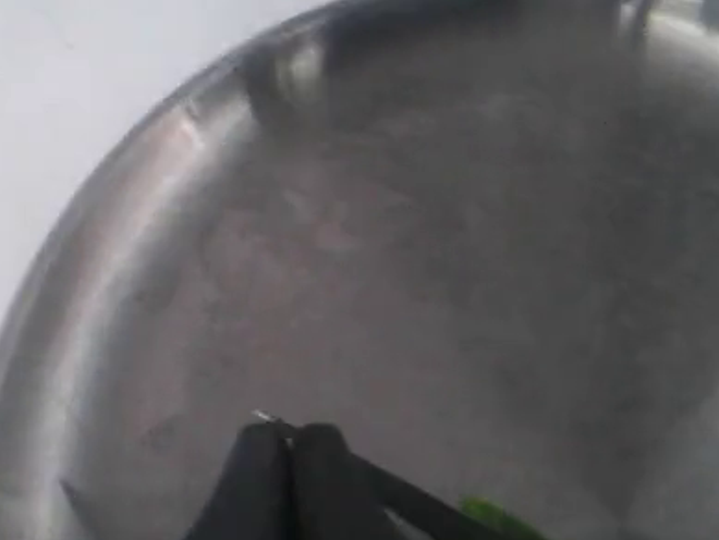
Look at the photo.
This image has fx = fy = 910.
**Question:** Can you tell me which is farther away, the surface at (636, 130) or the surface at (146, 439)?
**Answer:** The surface at (636, 130) is further away.

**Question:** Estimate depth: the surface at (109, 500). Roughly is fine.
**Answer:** That's 0.18 m.

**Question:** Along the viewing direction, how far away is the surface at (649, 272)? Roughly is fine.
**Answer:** 0.22 m.

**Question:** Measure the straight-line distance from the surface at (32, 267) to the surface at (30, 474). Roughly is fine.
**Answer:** About 0.04 m apart.

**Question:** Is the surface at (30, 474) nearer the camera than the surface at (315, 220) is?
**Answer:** Yes.

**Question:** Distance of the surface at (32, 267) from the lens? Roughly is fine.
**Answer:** It's roughly 0.19 m from the lens.

